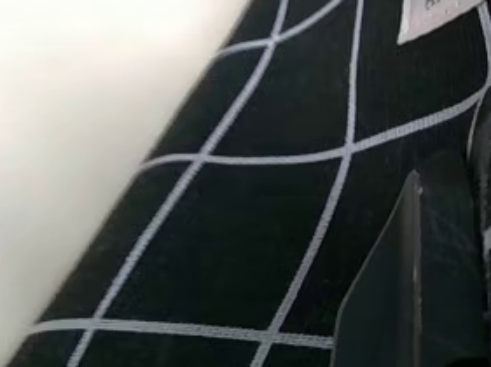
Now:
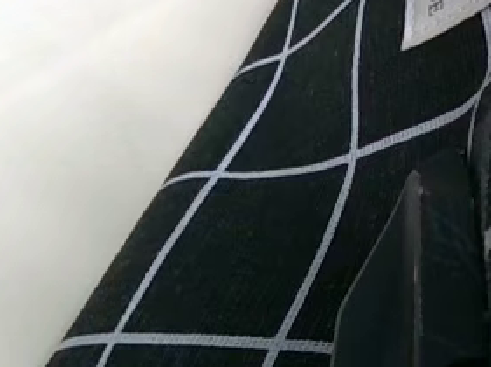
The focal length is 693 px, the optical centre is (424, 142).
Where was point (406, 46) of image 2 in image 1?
moved
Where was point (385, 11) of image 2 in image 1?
moved
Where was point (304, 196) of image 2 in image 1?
moved
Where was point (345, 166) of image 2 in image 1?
moved
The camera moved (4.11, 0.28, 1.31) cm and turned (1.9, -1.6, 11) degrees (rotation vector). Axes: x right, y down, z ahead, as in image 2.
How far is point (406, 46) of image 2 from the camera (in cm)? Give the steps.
In image 1: it moved, so can't triangulate
Depth by eye ~ 13.7 cm
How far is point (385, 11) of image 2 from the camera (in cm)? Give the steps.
In image 1: it moved, so can't triangulate
Depth by eye ~ 15.2 cm
